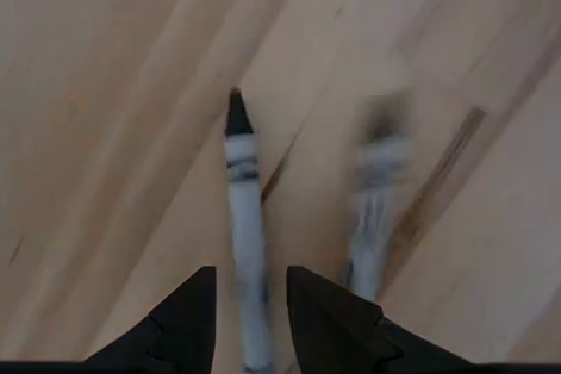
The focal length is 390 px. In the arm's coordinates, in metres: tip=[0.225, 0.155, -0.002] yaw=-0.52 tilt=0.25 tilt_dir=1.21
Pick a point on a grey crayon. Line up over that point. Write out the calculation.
Grey crayon: pixel (247, 238)
Where the gripper would land: (259, 281)
Offset right in the image ~ -0.004 m
Offset up in the image ~ 0.013 m
Image right, in the arm's axes = (cos(yaw), sin(yaw)) = (cos(-0.52), sin(-0.52)) = (0.868, -0.497)
Image up, in the arm's axes = (-sin(yaw), cos(yaw)) = (0.497, 0.868)
Move = offset right * image right + offset up * image up = -0.004 * (0.868, -0.497) + 0.013 * (0.497, 0.868) = (0.003, 0.013) m
Goal = tip + move = (0.225, 0.155) + (0.003, 0.013) = (0.228, 0.168) m
Distance to move = sqrt(0.003**2 + 0.013**2) = 0.013 m
Already lined up (within 0.02 m)? 0.013 < 0.02, so yes
